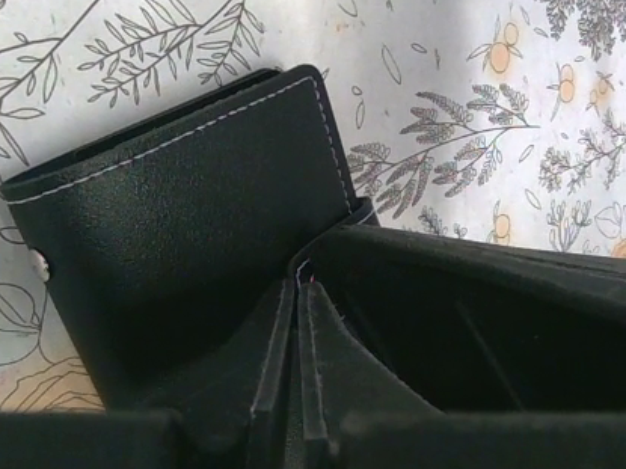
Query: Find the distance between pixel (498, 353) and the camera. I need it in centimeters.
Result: 13.1
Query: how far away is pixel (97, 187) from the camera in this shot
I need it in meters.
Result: 0.124
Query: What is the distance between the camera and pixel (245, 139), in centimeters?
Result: 14.4
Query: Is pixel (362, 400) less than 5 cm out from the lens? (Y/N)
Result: N.
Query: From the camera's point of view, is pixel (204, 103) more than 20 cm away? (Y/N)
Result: N.
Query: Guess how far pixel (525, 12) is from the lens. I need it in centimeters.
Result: 23.2
